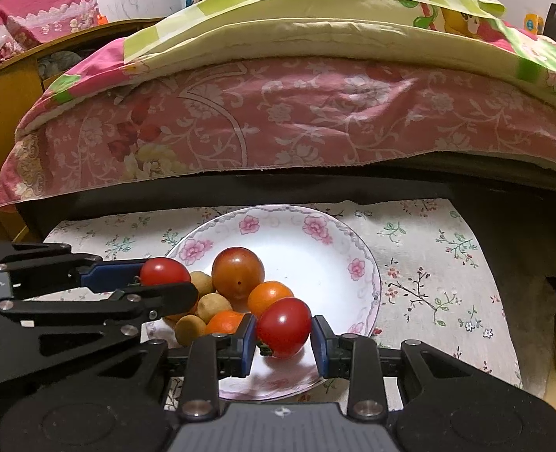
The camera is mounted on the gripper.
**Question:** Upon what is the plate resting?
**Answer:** On a floral-patterned cloth.

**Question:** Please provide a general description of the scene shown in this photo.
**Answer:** A black gripper is positioned over a table, holding a glossy red round item above a plate that contains several round items in red, orange and brown tones. The plate has pink flowers and rests on a pale cloth with a floral pattern. Behind it, patterned pink and yellow-green fabrics are draped over a cushioned surface.

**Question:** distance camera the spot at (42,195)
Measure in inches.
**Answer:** 13.6 in.

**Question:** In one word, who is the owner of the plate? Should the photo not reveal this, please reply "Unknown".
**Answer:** Unknown

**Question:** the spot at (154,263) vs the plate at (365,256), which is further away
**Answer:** The plate at (365,256).

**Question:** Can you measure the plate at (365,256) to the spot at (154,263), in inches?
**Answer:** 6.0 in.

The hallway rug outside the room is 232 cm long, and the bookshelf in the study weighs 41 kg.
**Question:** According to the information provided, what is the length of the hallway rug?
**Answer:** The hallway rug is 232 cm long.

